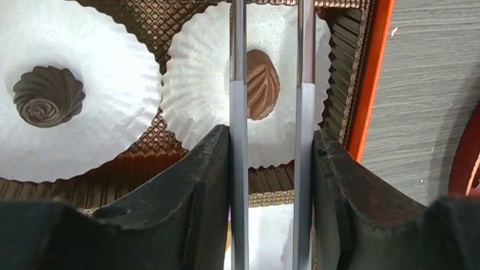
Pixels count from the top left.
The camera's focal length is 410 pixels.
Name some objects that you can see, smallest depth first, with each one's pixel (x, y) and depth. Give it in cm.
1. brown swirl chocolate: [46, 97]; 18.2 cm
2. brown chocolate piece: [263, 82]; 21.3 cm
3. white paper liner: [195, 93]; 21.4 cm

